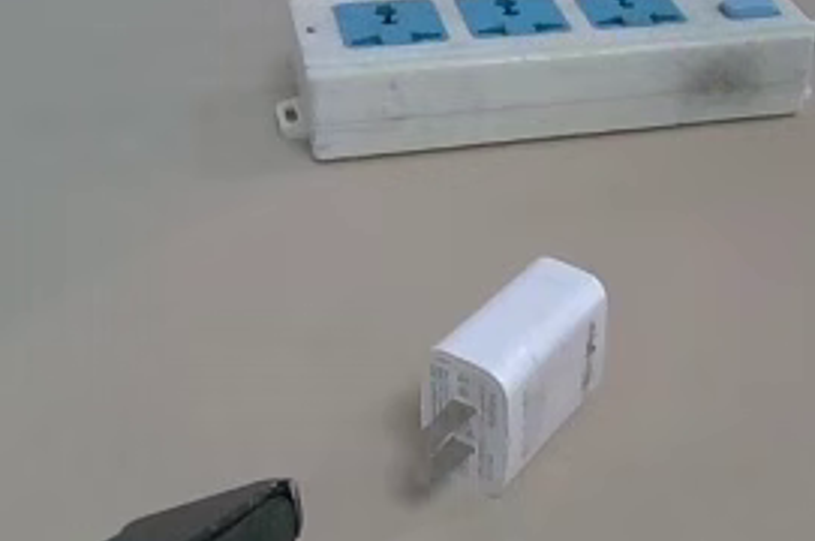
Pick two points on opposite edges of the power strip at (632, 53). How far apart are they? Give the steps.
Physical size: about 16.7 cm
Edges: (299, 79), (812, 40)
Size in the image = sqrt((812 - 299)^2 + (79 - 40)^2) = 514 px
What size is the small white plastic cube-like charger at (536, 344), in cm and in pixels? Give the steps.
Physical size: about 5.7 cm
Edges: (428, 464), (596, 280)
Size in the image = sqrt((596 - 428)^2 + (464 - 280)^2) = 249 px
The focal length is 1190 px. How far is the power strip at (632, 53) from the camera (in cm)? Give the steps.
Depth = focal length * physical size / size in the image = 1190 * 16.7 / 514 = 38.7 cm
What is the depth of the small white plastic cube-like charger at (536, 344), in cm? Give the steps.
Depth = focal length * physical size / size in the image = 1190 * 5.7 / 249 = 27.2 cm
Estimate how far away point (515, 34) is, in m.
0.373
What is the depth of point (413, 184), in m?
0.364
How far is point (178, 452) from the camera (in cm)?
27.4
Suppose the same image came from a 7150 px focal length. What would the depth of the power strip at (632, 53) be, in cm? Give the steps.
Depth = focal length * physical size / size in the image = 7150 * 16.7 / 514 = 232.3 cm
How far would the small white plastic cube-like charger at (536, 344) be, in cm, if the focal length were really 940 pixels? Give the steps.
Depth = focal length * physical size / size in the image = 940 * 5.7 / 249 = 21.5 cm
